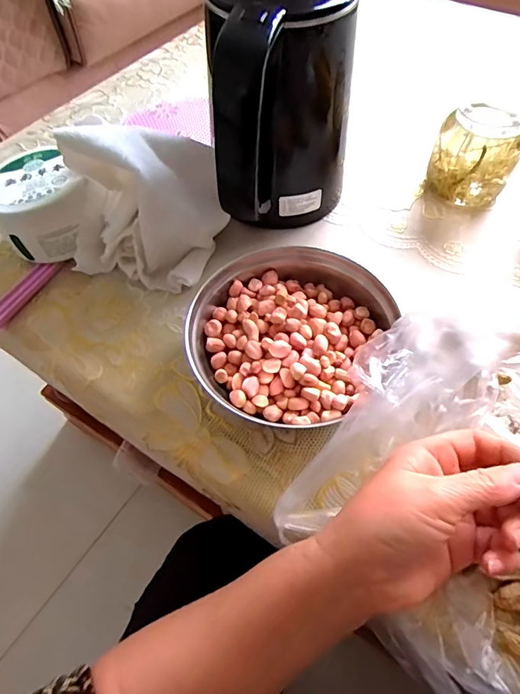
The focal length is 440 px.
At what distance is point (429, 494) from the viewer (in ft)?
0.698

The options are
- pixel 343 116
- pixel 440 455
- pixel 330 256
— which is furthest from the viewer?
pixel 343 116

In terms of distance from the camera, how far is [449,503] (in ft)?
0.690

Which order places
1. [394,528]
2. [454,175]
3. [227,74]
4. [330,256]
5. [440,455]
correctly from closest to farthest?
[394,528]
[440,455]
[227,74]
[330,256]
[454,175]

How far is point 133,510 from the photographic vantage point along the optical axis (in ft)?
2.547

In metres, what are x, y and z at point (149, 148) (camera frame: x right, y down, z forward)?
(-0.083, -0.149, 0.328)

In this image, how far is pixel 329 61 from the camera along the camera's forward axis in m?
0.324

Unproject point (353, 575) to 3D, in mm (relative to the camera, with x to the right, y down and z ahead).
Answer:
(46, 111, 216)

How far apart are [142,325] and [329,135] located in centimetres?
22.3

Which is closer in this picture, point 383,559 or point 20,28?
point 383,559

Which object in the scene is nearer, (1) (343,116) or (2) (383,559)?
(2) (383,559)

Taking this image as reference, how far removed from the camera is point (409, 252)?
0.390m

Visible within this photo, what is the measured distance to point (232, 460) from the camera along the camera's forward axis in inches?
11.61

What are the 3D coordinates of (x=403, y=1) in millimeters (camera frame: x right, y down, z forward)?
(197, -475, 590)

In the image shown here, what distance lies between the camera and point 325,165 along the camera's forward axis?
0.386 metres

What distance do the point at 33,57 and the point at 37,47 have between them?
2.4 centimetres

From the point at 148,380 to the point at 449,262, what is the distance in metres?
0.275

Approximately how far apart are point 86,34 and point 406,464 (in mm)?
1184

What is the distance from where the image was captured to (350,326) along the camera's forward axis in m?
0.327

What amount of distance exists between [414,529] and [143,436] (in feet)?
0.644

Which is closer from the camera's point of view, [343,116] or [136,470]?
[343,116]

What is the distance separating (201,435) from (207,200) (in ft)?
0.600

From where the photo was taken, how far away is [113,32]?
1.057 meters
